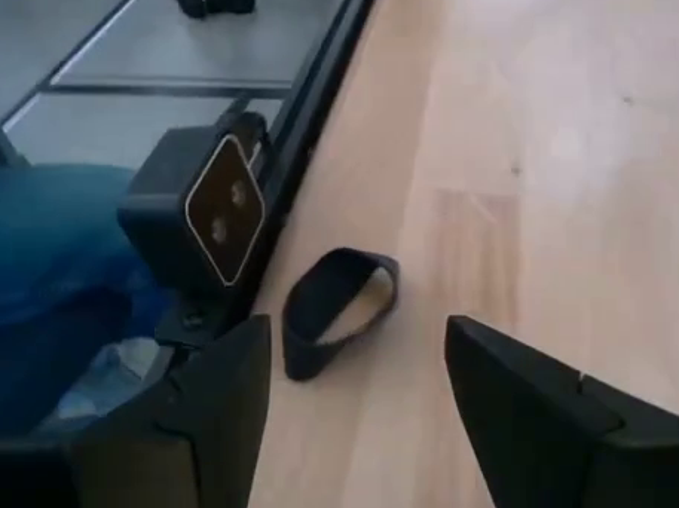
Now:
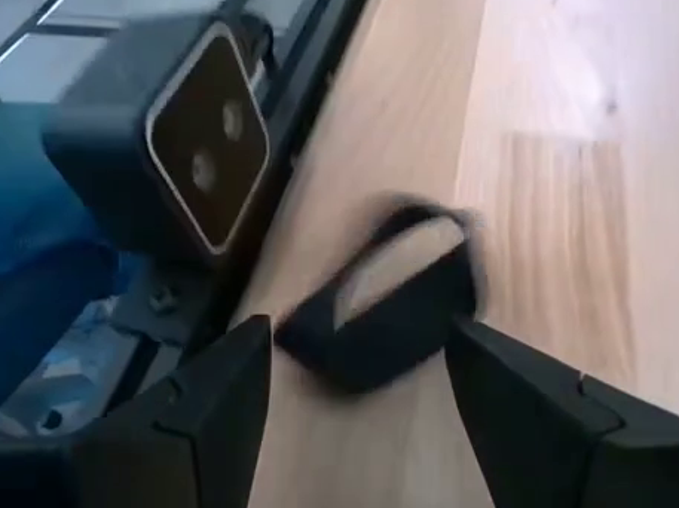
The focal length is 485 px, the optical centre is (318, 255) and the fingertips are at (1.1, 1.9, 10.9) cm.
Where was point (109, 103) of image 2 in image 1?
[161, 192]
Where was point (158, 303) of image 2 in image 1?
[188, 323]
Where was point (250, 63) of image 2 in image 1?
[249, 150]
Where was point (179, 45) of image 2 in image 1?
[203, 151]
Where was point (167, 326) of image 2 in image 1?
[195, 337]
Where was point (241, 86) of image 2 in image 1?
[244, 172]
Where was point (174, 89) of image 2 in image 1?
[201, 179]
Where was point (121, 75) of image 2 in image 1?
[166, 172]
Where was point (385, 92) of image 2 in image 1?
[353, 161]
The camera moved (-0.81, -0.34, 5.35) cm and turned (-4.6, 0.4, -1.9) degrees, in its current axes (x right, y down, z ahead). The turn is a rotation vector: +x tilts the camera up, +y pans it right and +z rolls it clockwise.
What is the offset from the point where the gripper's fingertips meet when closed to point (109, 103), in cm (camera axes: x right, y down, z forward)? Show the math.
In image 1: (161, 192)
Lens distortion: small
Corrected for the turn = (161, 192) rotated by (4.6, -0.4, 1.9) degrees = (158, 146)
Parallax in x = 158 − 109 = 49 px
Pixels from centre = 158 − 318 = -160 px
Depth = (focal length × move right − pixels from centre × move ahead) ÷ parallax = (485 × (-0.81) − (-160) × 5.35) ÷ 49 = (-392.85 − (-856)) ÷ 49 = 463.15 ÷ 49 = 9.5 cm
Right of the camera = (x − centre x) × depth ÷ focal length = (109 − 318) × 9.5 ÷ 485 = -4.1 cm
Down from the camera = (y − centre y) × depth ÷ focal length = (103 − 255) × 9.5 ÷ 485 = -3.0 cm
Offset = (right, down, depth) − fingertips = (-4.1, -3.0, 9.5) − (1.1, 1.9, 10.9) = (-5.2, -4.9, -1.4) cm
Would closing now pinch that exact spot? no
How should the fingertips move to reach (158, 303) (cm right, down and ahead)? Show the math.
In image 1: (188, 323)
Lens distortion: small
Corrected for the turn = (188, 323) rotated by (4.6, -0.4, 1.9) degrees = (184, 279)
Parallax in x = 184 − 158 = 26 px
Pixels from centre = 184 − 318 = -134 px
Depth = (focal length × move right − pixels from centre × move ahead) ÷ parallax = (485 × (-0.81) − (-134) × 5.35) ÷ 26 = (-392.85 − (-716.9)) ÷ 26 = 324.05 ÷ 26 = 12.5 cm
Right of the camera = (x − centre x) × depth ÷ focal length = (158 − 318) × 12.5 ÷ 485 = -4.1 cm
Down from the camera = (y − centre y) × depth ÷ focal length = (303 − 255) × 12.5 ÷ 485 = 1.2 cm
Offset = (right, down, depth) − fingertips = (-4.1, 1.2, 12.5) − (1.1, 1.9, 10.9) = (-5.2, -0.7, 1.6) cm
Would closing now pinch that exact spot? no
